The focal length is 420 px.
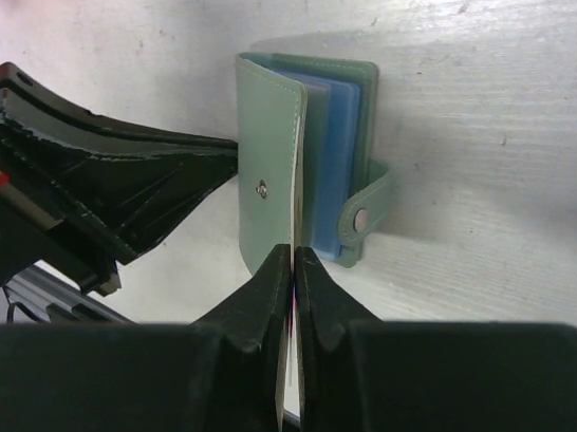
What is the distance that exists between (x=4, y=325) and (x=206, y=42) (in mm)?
225

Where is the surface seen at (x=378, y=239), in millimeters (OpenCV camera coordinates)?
(45, 12, 208)

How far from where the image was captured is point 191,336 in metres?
0.034

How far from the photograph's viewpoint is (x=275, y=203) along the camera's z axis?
0.174 metres

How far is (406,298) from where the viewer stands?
212 millimetres

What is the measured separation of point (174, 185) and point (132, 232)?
0.033 m

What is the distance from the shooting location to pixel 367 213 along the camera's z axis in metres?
0.178

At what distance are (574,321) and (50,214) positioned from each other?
220 millimetres

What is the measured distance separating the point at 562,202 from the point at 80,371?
0.167m

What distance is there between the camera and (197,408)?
3.4cm

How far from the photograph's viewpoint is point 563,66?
13.4 cm

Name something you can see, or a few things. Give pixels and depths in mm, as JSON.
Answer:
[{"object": "light blue pockets", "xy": [330, 161], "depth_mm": 180}, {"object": "cover", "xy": [266, 150], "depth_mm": 174}]

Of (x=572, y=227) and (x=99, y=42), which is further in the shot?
(x=99, y=42)

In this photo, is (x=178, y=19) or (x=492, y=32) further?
(x=178, y=19)

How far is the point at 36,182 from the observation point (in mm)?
170

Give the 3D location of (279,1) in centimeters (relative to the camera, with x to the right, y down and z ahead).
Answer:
(-0.4, -10.1, 19.3)

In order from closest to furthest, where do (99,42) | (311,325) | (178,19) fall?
(311,325) < (178,19) < (99,42)

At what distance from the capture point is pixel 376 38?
6.72 inches
